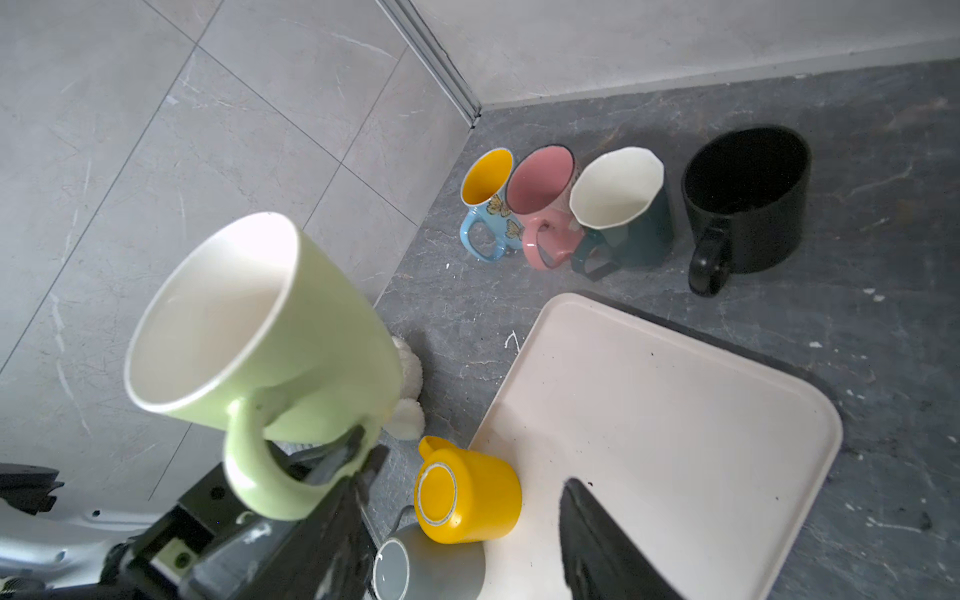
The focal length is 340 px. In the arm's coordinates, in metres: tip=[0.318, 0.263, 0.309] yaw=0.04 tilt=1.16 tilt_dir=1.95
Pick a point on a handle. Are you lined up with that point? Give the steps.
Handle: at (711, 253)
Going straight down, the gripper lands at: (658, 519)
Error right in the image ≈ 0.107 m
Error up in the image ≈ 0.171 m
Image right, in the arm's axes = (cos(yaw), sin(yaw)) = (cos(0.04), sin(0.04)) = (0.999, 0.040)
Image up, in the arm's axes = (-sin(yaw), cos(yaw)) = (-0.040, 0.999)
Move = error right · image right + error up · image up = 0.107 · (0.999, 0.040) + 0.171 · (-0.040, 0.999) = (0.100, 0.175) m
New position = tip + move = (0.318, 0.263) + (0.100, 0.175) = (0.418, 0.438) m
Distance to move = √(0.100² + 0.175²) = 0.202 m
Lined up (within 0.02 m)? 0.202 ≥ 0.02, so no
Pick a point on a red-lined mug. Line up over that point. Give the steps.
Red-lined mug: at (545, 176)
Going straight down, the gripper lands at: (658, 519)
Error right in the image ≈ -0.008 m
Error up in the image ≈ 0.336 m
Image right, in the arm's axes = (cos(yaw), sin(yaw)) = (cos(0.04), sin(0.04)) = (0.999, 0.040)
Image up, in the arm's axes = (-sin(yaw), cos(yaw)) = (-0.040, 0.999)
Move = error right · image right + error up · image up = -0.008 · (0.999, 0.040) + 0.336 · (-0.040, 0.999) = (-0.021, 0.335) m
New position = tip + move = (0.318, 0.263) + (-0.021, 0.335) = (0.297, 0.598) m
Distance to move = √((-0.021)² + 0.335²) = 0.336 m
Lined up already (within 0.02 m)? 0.336 ≥ 0.02, so no
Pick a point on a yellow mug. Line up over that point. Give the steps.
Yellow mug: at (468, 501)
Going straight down, the gripper lands at: (658, 519)
Error right in the image ≈ -0.142 m
Error up in the image ≈ 0.016 m
Image right, in the arm's axes = (cos(yaw), sin(yaw)) = (cos(0.04), sin(0.04)) = (0.999, 0.040)
Image up, in the arm's axes = (-sin(yaw), cos(yaw)) = (-0.040, 0.999)
Move = error right · image right + error up · image up = -0.142 · (0.999, 0.040) + 0.016 · (-0.040, 0.999) = (-0.142, 0.010) m
New position = tip + move = (0.318, 0.263) + (-0.142, 0.010) = (0.176, 0.273) m
Distance to move = √((-0.142)² + 0.010²) = 0.142 m
Lined up already (within 0.02 m)? 0.142 ≥ 0.02, so no
